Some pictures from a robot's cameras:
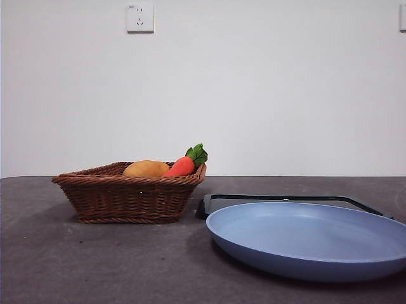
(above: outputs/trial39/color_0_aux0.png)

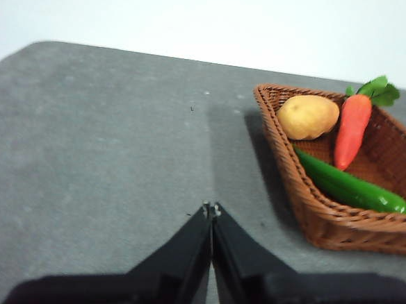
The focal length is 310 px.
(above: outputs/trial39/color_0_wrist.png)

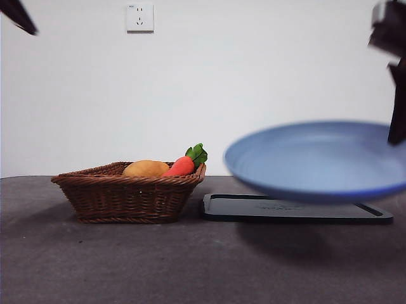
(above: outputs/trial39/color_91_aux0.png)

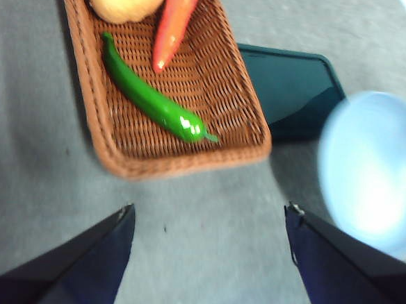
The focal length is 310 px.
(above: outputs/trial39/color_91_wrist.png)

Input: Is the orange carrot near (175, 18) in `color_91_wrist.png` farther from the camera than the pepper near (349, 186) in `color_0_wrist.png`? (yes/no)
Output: yes
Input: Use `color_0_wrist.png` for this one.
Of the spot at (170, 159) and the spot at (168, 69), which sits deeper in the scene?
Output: the spot at (168, 69)
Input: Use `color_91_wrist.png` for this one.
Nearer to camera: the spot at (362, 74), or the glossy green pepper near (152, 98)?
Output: the glossy green pepper near (152, 98)
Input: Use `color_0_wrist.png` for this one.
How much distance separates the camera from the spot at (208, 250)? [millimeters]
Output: ~113 mm
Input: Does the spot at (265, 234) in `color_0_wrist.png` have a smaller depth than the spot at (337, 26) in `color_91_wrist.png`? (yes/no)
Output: yes
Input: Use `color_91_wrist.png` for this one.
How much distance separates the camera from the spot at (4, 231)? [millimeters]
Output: ~265 mm
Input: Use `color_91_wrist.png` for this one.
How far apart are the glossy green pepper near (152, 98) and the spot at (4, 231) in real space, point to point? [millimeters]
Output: ~180 mm
